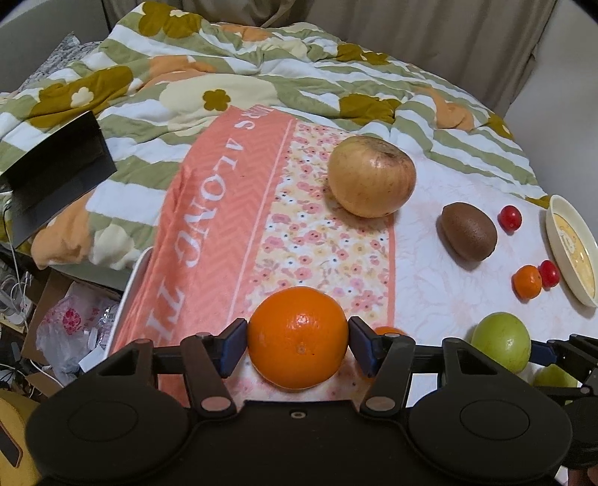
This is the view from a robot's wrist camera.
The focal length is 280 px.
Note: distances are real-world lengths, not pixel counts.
**If I drew a straight line from the point at (391, 52) to the point at (453, 126), how long would it be?**
65.0 centimeters

**is the camera less than 31 centimeters away from the point at (453, 126)
Return a boolean.**
false

**The point at (335, 478) and the point at (422, 97): how much farther off is the second one?**
63.4 centimeters

**Tell me the distance between the camera and the point at (357, 297).**
20.2 centimeters

